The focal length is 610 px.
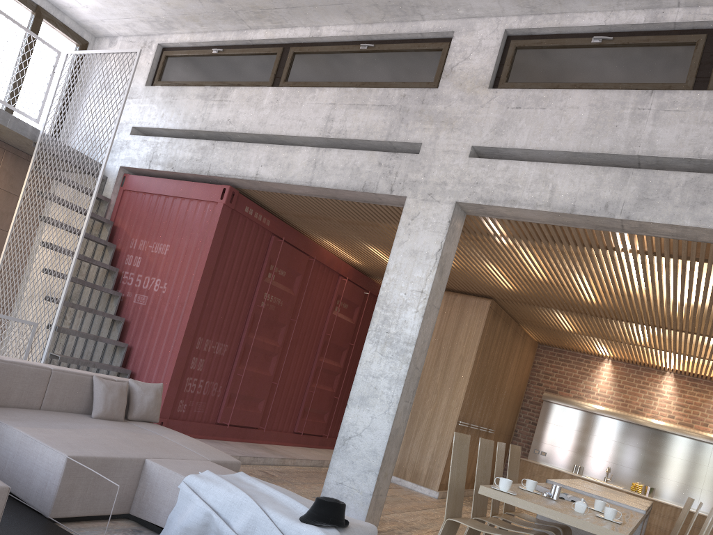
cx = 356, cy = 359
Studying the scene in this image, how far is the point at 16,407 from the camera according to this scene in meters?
4.52

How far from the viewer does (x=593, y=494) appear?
6424mm

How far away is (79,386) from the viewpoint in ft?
16.2

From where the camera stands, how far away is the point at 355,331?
35.2 feet

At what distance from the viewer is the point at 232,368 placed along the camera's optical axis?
816 cm

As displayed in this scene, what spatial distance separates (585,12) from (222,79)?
14.2 feet

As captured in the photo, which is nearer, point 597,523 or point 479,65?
point 597,523

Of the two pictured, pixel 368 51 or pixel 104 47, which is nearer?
pixel 368 51

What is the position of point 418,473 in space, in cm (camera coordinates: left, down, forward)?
(-98, 179, 960)

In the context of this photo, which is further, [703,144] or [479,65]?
[479,65]

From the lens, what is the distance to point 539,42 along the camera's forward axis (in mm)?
5746

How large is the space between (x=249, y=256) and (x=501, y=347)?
491 centimetres

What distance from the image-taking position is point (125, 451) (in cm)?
416

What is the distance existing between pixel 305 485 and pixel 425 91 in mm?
4554

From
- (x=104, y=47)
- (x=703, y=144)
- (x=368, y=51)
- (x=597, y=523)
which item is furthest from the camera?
(x=104, y=47)

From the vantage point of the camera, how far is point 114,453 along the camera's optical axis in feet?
13.2

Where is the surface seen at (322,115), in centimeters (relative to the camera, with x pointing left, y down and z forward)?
(38, -267, 670)

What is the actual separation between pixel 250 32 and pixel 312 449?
611 centimetres

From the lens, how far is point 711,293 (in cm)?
633

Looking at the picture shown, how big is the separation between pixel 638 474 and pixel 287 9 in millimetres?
9673

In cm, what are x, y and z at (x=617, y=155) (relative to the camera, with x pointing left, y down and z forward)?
(-222, -174, 520)

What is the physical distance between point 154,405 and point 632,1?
5.43 metres

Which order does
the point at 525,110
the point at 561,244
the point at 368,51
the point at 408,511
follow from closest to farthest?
1. the point at 525,110
2. the point at 561,244
3. the point at 368,51
4. the point at 408,511
